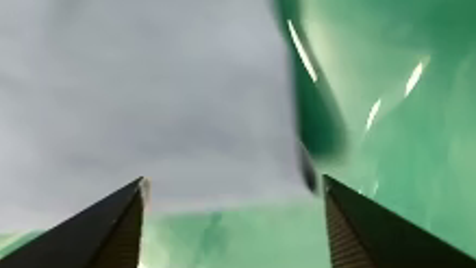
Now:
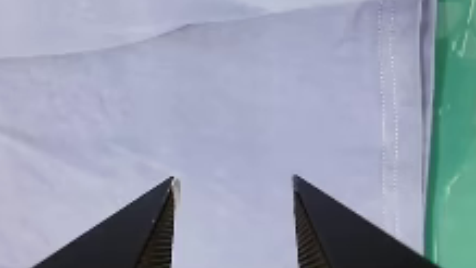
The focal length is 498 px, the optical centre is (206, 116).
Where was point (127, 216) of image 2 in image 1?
on the gripper
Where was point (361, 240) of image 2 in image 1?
on the gripper
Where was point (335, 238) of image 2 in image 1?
on the gripper
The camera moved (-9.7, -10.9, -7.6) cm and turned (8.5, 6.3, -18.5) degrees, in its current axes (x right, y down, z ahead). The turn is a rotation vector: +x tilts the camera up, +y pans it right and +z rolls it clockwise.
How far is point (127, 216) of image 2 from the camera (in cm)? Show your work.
Same point in image 1: it moves with the camera, so can't triangulate
Estimated depth ~ 13.2 cm
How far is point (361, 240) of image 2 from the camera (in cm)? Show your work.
Same point in image 1: it moves with the camera, so can't triangulate
Estimated depth ~ 12.1 cm
